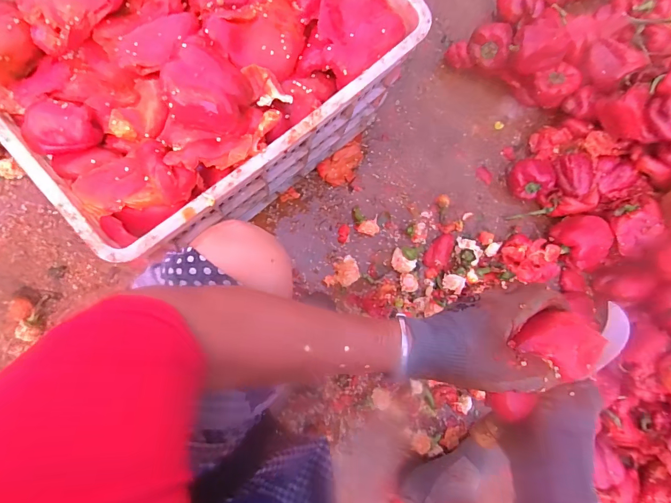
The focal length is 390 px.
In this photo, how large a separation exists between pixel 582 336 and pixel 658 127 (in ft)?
1.84

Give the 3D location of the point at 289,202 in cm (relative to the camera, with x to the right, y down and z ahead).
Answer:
(-9.2, -9.7, 76.1)

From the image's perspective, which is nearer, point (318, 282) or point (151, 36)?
point (151, 36)

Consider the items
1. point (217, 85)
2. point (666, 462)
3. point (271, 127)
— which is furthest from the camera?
point (666, 462)

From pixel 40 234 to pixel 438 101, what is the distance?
0.83 metres

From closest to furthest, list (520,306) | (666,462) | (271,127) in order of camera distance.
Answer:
(520,306) → (271,127) → (666,462)

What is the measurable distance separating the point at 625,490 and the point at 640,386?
0.19 meters

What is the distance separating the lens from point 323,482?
0.46 m

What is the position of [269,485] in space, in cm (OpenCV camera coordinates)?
(-7.7, 27.4, 45.1)

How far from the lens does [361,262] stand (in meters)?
0.77

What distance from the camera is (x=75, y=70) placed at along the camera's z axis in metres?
0.47

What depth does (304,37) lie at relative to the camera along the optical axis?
501 millimetres

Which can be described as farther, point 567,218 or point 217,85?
point 567,218

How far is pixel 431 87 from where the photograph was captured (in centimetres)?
83.3

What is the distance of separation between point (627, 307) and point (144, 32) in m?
0.94

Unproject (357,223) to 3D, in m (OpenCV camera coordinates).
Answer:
(0.044, -0.055, 0.771)

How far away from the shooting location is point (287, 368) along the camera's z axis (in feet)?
0.91

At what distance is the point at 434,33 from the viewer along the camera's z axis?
82.9 centimetres

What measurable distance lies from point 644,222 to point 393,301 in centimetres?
50.7

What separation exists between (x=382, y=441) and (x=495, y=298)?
0.53 metres

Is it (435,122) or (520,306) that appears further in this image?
(435,122)

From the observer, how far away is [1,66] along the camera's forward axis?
43.1cm

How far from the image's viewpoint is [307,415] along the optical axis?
74.2 cm
